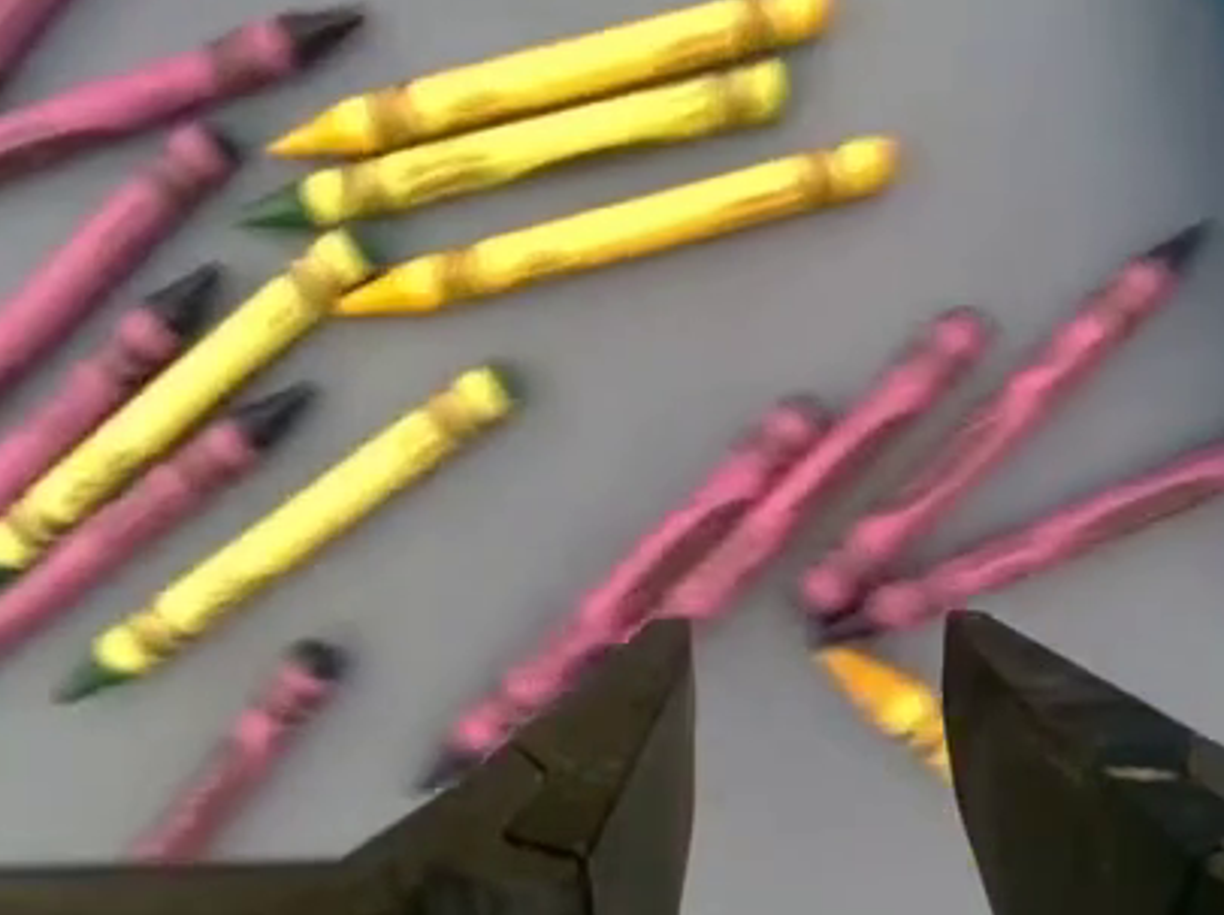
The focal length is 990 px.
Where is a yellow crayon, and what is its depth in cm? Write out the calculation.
Pixel: (675, 218)
Endpoints: (337, 309), (896, 157)
Apparent span = √((896 - 337)² + (309 - 157)²) = 579 px
Real span ≈ 9.4 cm
Distance = focal length · real span / apparent span = 990 · 9.4 / 579 = 16.1 cm
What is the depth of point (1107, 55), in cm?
16.5
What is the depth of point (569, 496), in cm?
16.7
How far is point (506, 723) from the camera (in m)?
0.165
